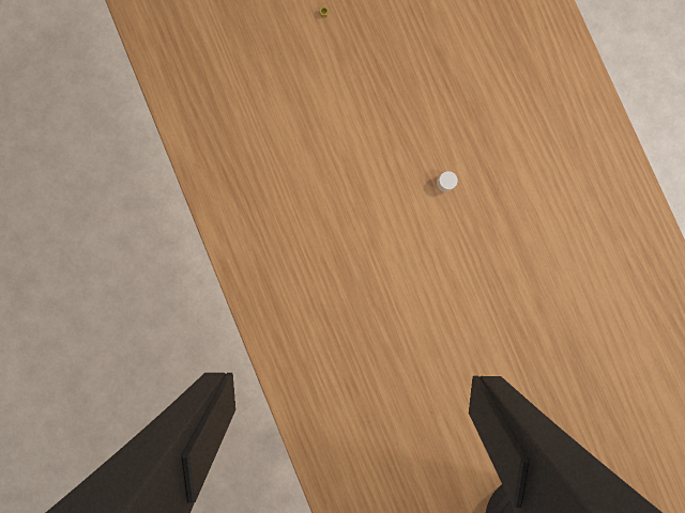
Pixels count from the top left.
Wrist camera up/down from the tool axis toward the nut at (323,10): Up.
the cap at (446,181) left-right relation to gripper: Right.
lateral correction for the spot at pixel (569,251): Right.
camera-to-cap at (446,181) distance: 404 millimetres.
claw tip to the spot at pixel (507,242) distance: 357 millimetres.
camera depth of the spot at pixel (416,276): 410 millimetres.
